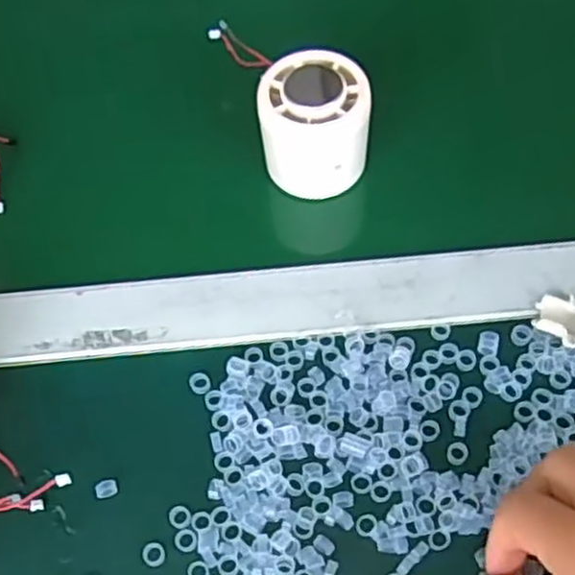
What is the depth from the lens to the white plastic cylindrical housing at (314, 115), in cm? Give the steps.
Opposite edges: (314, 48), (314, 200)
Physical size across the view ≈ 7.9 cm
Size in pixels = 200 − 48 = 152 px
Focal length ≈ 760 px
Depth = focal length × physical size / size in pixels = 760 × 7.9 / 152 = 39.5 cm
